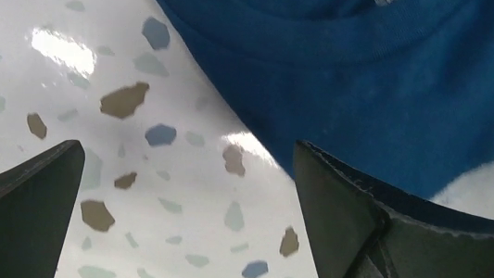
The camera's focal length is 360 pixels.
**Question:** Checking: how far is the blue cloth near (345, 53) from my camera right now?
**Answer:** 16.6 cm

**Question:** The blue cloth near (345, 53): left or right of the hand?
**Answer:** right

